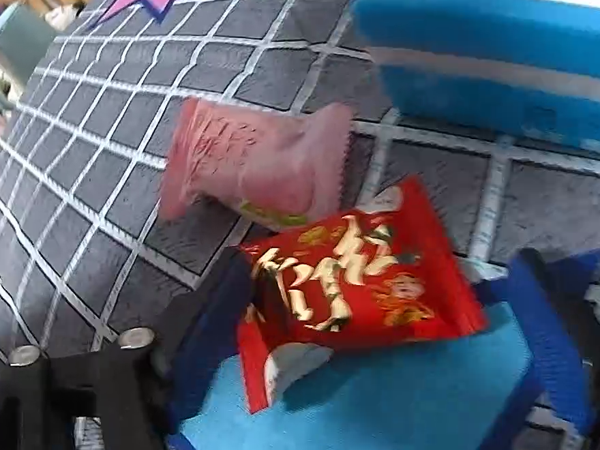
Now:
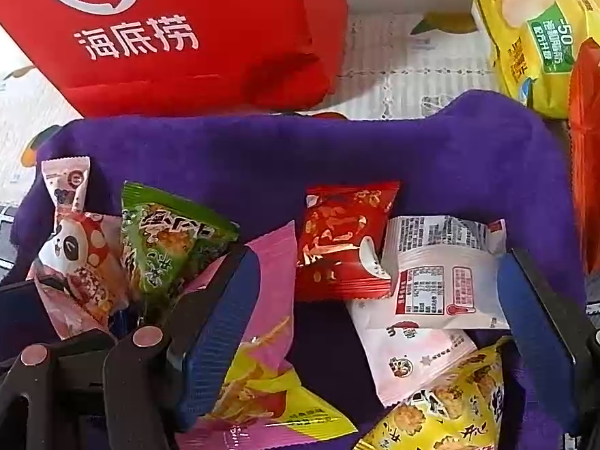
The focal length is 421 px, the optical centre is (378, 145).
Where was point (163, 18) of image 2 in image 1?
out of view
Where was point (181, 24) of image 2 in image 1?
out of view
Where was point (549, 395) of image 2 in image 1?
on the gripper
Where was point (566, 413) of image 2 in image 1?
on the gripper
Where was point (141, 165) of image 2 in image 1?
out of view
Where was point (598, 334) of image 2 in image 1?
on the gripper
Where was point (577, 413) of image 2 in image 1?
on the gripper
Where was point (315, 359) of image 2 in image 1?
out of view
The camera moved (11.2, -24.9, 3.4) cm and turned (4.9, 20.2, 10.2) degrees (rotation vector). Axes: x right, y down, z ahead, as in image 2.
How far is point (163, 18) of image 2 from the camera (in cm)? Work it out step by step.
Same point in image 1: out of view, so can't triangulate
Estimated depth: about 20.3 cm
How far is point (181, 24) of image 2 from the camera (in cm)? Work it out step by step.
Same point in image 1: out of view, so can't triangulate
Estimated depth: about 20.6 cm
